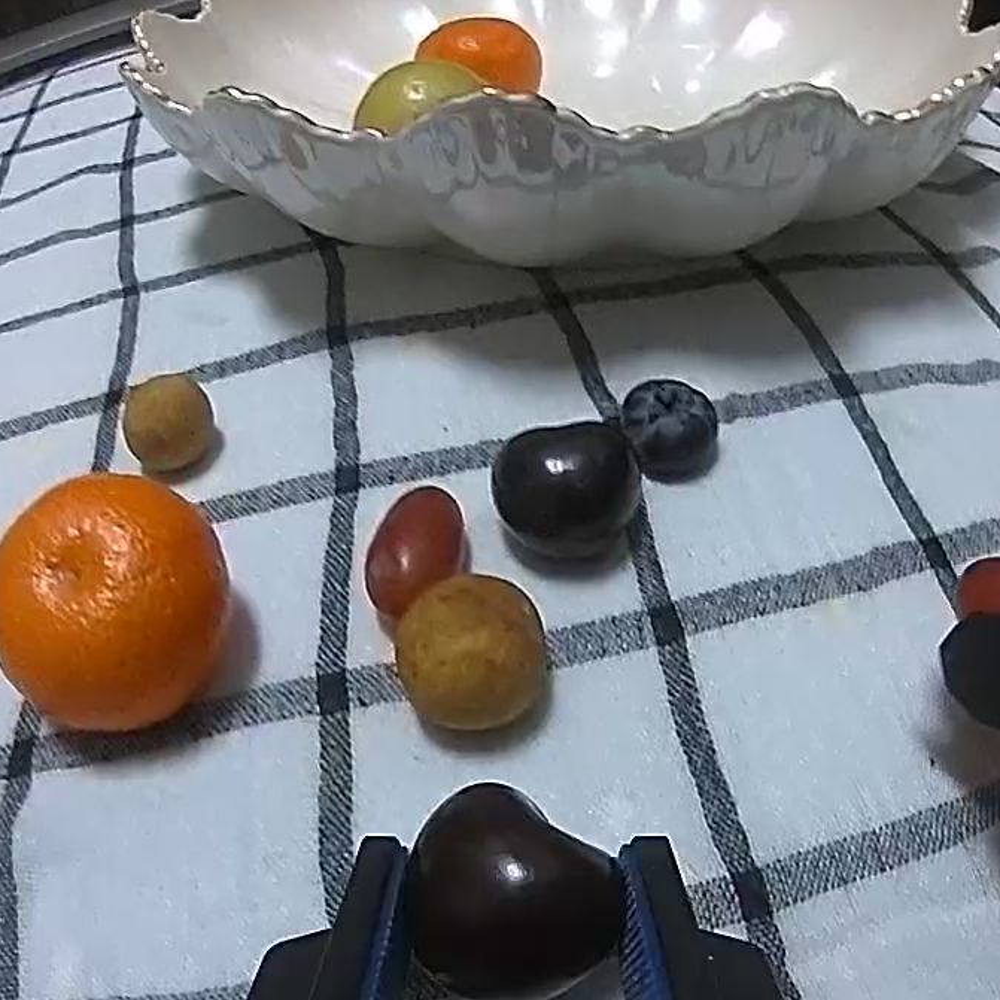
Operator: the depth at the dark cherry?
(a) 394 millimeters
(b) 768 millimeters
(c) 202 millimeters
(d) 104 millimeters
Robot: (d)
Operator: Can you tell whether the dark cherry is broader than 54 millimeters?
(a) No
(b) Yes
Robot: (a)
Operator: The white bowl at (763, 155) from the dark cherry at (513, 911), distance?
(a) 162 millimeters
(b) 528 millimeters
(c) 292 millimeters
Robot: (a)
